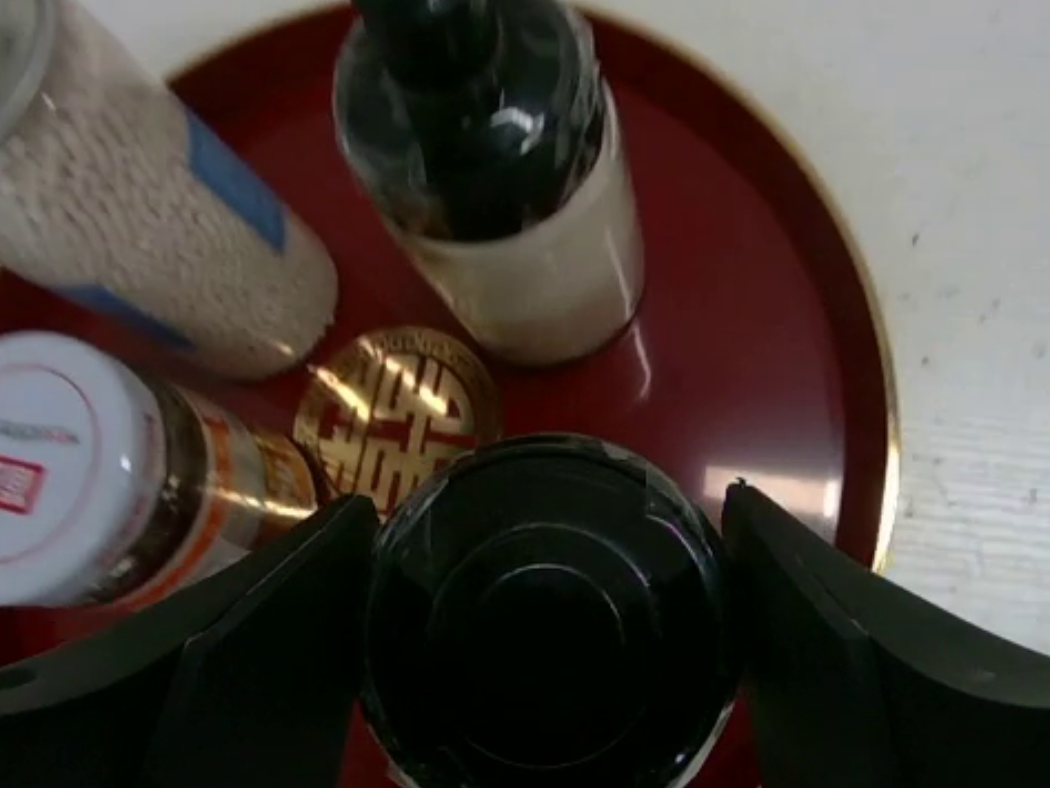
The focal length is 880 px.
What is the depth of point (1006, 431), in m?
0.257
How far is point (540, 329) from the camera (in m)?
0.247
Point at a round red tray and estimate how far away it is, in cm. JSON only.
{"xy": [773, 278], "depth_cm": 27.5}
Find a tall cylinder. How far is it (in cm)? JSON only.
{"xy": [89, 194], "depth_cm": 18.8}
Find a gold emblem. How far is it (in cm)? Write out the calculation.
Location: (394, 411)
Opposite edges: (318, 461), (475, 356)
Span in pixels = √((475 − 318)² + (461 − 356)²) = 189 px
Physical span ≈ 6.1 cm
Distance from the camera = focal length × physical span ÷ span in pixels = 880 × 6.1 ÷ 189 = 28.4 cm
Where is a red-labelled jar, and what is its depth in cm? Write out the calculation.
Location: (32, 469)
Opposite edges: (102, 351), (102, 602)
Span in pixels = 602 − 351 = 251 px
Physical span ≈ 5.6 cm
Distance from the camera = focal length × physical span ÷ span in pixels = 880 × 5.6 ÷ 251 = 19.6 cm
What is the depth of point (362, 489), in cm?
27.7
